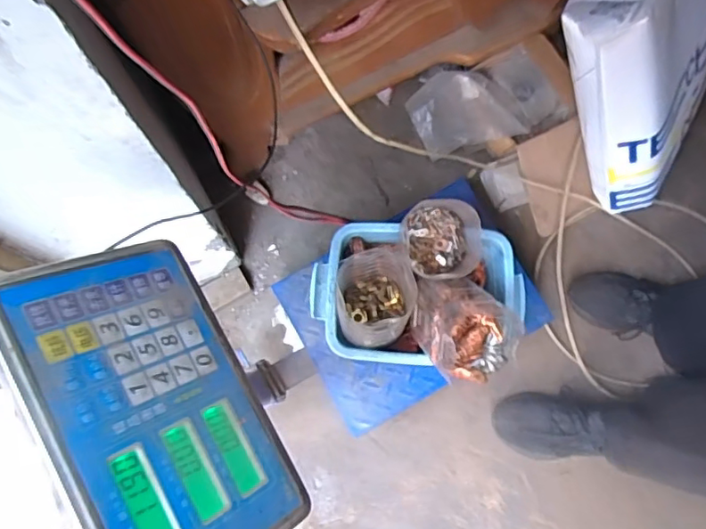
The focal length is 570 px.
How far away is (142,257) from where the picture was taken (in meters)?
0.422

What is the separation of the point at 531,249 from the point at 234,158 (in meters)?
0.579

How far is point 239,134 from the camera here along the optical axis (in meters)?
0.904

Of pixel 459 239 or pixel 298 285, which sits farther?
pixel 298 285

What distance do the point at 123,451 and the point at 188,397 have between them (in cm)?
5.6

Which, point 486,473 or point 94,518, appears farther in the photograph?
point 486,473

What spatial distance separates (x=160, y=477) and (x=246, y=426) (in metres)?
0.071

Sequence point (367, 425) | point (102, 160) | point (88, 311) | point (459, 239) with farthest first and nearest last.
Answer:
point (367, 425) > point (459, 239) > point (102, 160) > point (88, 311)

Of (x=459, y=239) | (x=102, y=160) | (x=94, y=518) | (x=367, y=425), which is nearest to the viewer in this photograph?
(x=94, y=518)

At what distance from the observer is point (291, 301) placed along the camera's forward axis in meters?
0.930

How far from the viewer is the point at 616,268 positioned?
1.046 metres

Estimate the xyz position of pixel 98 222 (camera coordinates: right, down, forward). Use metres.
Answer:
(-0.265, -0.044, 0.591)

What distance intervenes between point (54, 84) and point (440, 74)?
2.425 feet

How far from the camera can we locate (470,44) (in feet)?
3.158

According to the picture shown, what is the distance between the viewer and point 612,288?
1020 millimetres

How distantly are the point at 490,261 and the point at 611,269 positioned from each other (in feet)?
1.149

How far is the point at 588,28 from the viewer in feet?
2.313

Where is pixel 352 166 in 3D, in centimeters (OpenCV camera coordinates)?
(-0.1, -18.6, 106.9)

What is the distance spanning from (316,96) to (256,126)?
0.349ft

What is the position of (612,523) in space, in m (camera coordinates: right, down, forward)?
(0.442, 0.440, 0.964)

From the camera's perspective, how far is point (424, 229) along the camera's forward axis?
0.779 metres

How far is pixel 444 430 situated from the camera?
98.0cm
